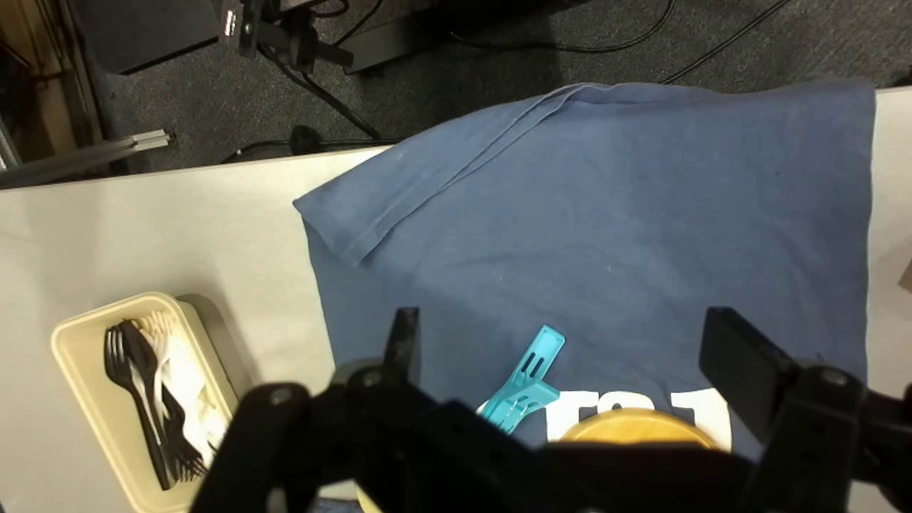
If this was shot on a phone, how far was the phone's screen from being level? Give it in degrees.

19

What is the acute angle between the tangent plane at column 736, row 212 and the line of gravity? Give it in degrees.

87

